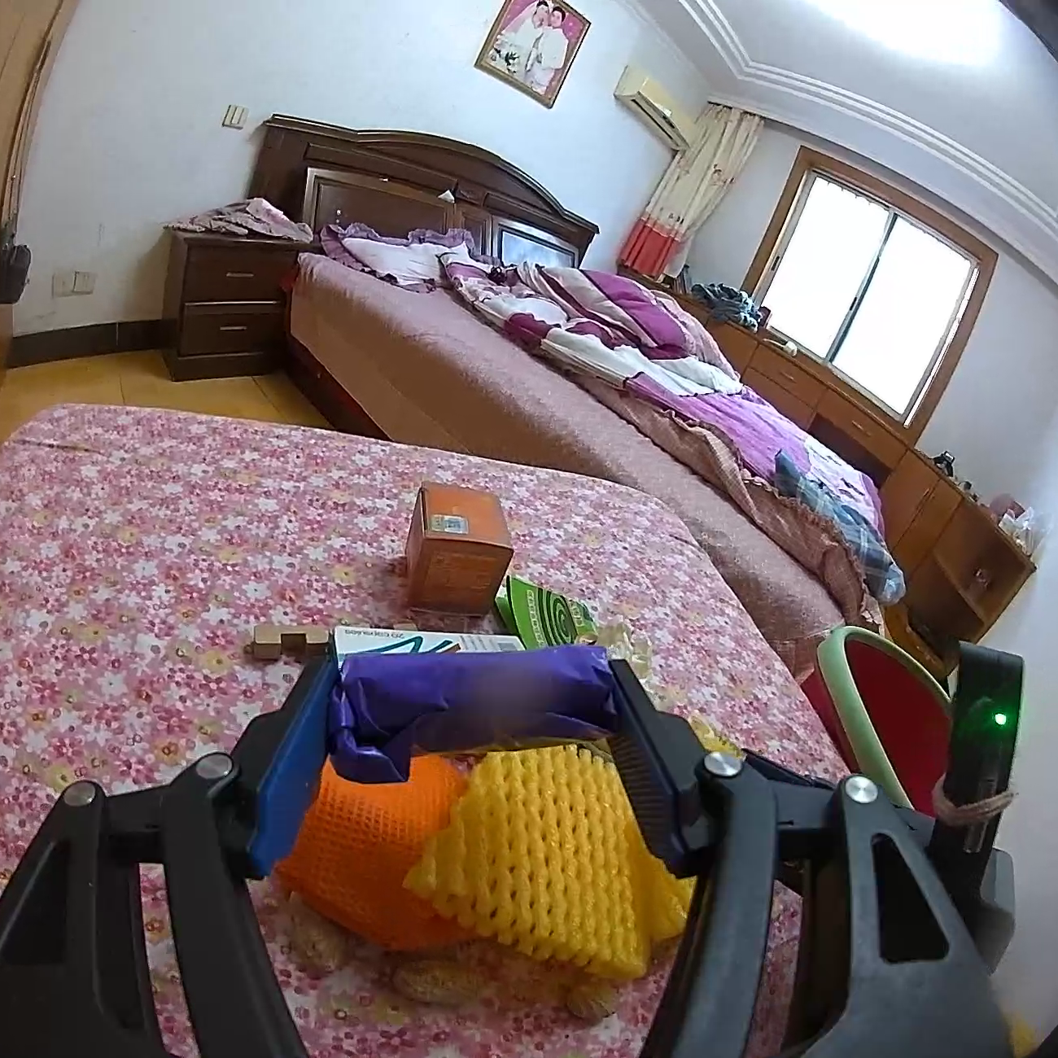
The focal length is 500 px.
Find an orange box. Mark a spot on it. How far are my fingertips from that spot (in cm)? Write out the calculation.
Where the fingertips would meet: at (474, 668), depth ~ 13.1 cm
Orange box: at (461, 545), depth ~ 23.2 cm
Forward = object depth - fingertip depth = 23.2 - 13.1 = 10.1 cm
Right of the fingertips ~ -0.6 cm
Down from the fingertips ~ -3.1 cm
Total distance = sqrt(forward**2 + right**2 + down**2) = sqrt(10.1**2 + (-0.6)**2 + (-3.1)**2) = 10.6 cm
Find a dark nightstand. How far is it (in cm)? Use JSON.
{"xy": [225, 306], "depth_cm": 140.6}
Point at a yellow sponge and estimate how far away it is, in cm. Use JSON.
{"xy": [542, 861], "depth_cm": 11.9}
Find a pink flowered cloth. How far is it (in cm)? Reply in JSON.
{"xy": [72, 622], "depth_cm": 16.9}
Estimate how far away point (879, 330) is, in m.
2.33
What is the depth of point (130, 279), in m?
1.35
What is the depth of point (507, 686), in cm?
10.5
